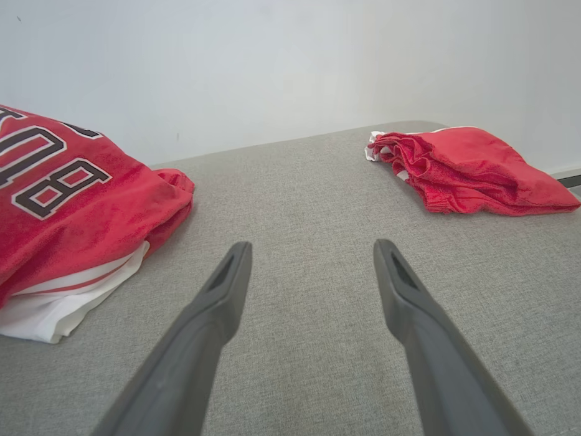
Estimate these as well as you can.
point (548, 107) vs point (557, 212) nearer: point (557, 212)
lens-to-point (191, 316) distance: 8cm
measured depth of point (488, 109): 67cm
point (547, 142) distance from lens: 72cm
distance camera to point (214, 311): 8cm
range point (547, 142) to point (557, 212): 66cm
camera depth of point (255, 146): 49cm
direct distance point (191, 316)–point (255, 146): 44cm
